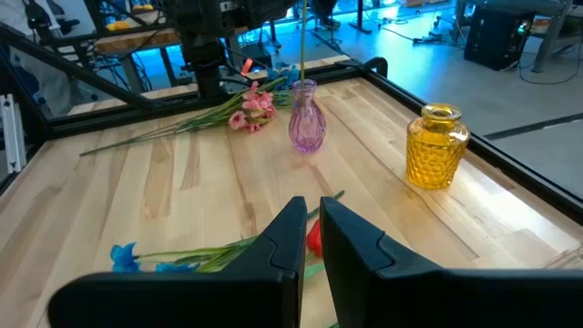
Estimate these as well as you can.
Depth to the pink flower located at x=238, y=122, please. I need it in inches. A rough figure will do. About 22 inches.
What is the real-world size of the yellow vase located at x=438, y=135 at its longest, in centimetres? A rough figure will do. About 11 centimetres.
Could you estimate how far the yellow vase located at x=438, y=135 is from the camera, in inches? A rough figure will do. About 14 inches.
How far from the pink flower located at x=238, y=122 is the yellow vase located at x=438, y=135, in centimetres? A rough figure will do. About 34 centimetres.
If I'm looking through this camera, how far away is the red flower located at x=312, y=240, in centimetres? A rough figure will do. About 31 centimetres.
